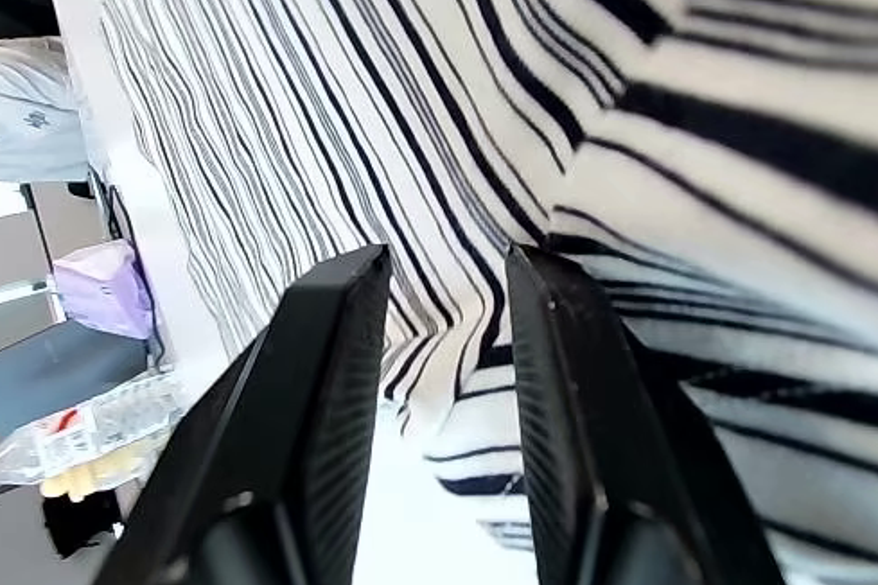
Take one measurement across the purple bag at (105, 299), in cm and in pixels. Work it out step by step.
True size ≈ 11.0 cm
Edges: (88, 248), (117, 333)
Size in the image = √((117 − 88)² + (333 − 248)²) = 90 px
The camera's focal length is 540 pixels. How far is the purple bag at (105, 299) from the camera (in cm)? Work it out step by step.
Depth = focal length × true size / size in the image = 540 × 11.0 / 90 = 66.0 cm
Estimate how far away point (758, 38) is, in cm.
6.3
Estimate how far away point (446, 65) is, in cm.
10.2
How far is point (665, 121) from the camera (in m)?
0.071
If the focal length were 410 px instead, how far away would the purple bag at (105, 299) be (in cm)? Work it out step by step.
Depth = focal length × true size / size in the image = 410 × 11.0 / 90 = 50.1 cm
